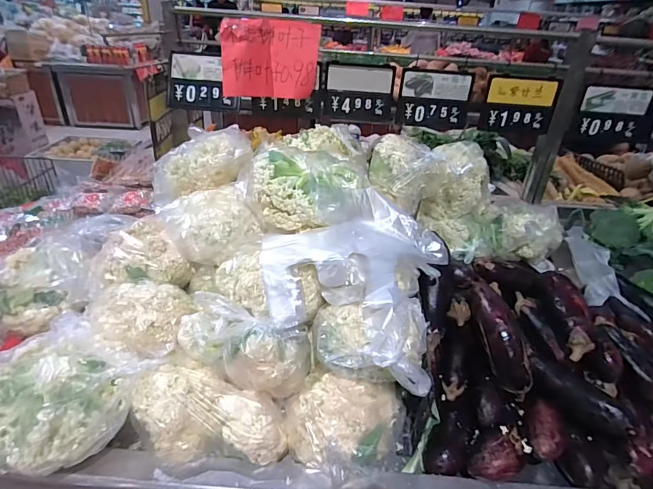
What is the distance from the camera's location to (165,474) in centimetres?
63.6

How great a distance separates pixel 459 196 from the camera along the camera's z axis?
1045mm

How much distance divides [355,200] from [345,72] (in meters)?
0.61

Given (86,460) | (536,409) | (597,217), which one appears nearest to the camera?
(86,460)

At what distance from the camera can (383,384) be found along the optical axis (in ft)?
2.28

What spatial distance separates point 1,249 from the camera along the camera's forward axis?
42.03 inches

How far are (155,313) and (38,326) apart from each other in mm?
322

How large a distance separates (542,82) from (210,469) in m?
1.29

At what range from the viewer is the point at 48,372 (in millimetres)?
604

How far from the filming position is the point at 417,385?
0.62m

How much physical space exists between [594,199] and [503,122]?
536 mm

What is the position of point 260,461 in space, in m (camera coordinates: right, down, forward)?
(-0.107, 0.351, 0.652)

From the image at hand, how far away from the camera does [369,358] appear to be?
0.62 meters

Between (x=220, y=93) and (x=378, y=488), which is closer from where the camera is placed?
(x=378, y=488)

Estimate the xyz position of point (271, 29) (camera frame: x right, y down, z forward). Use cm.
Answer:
(-15.3, -60.5, 113.1)

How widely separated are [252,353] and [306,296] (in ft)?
0.47

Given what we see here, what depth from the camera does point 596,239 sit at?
123.5cm

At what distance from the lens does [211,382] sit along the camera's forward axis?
686mm

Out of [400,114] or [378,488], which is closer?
[378,488]

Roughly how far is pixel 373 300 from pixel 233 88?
82.0 cm

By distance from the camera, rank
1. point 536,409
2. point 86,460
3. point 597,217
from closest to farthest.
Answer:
1. point 86,460
2. point 536,409
3. point 597,217

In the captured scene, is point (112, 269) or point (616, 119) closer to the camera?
point (112, 269)

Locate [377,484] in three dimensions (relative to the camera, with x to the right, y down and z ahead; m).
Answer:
(0.082, 0.386, 0.646)
